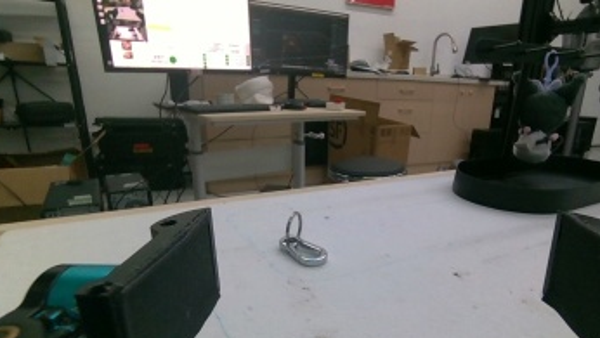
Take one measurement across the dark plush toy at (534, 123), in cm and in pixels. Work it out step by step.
Physical span ≈ 12.1 cm
Edge pixels: (518, 158), (556, 80)
Apparent span = √((556 - 518)² + (158 - 80)²) = 87 px
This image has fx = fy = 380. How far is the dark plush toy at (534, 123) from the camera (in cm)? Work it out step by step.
Depth = focal length · physical span / apparent span = 380 · 12.1 / 87 = 52.9 cm
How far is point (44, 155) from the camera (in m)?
2.230
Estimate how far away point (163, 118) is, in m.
2.418
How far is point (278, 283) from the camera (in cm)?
26.6
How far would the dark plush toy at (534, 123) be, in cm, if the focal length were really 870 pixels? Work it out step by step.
Depth = focal length · physical span / apparent span = 870 · 12.1 / 87 = 121.0 cm
